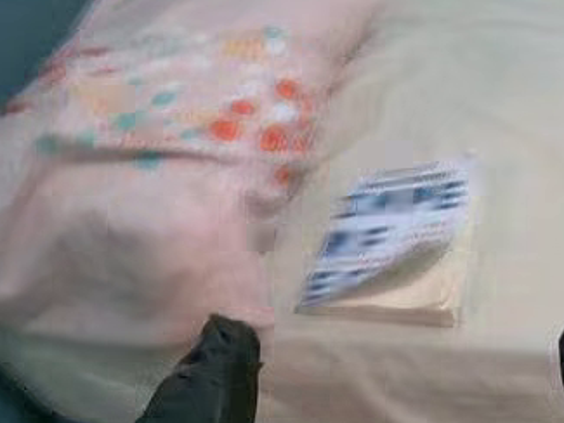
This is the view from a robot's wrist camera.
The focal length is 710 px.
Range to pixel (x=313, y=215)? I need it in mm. It's about 753 mm away.
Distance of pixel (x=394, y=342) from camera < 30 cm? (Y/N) N
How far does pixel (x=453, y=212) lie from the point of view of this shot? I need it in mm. Pixel (x=453, y=212) sits about 682 mm away.
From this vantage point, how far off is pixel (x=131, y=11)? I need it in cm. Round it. The depth is 90 cm.
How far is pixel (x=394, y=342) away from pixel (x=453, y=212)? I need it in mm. My estimate is 155 mm.
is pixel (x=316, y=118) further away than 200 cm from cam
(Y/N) N
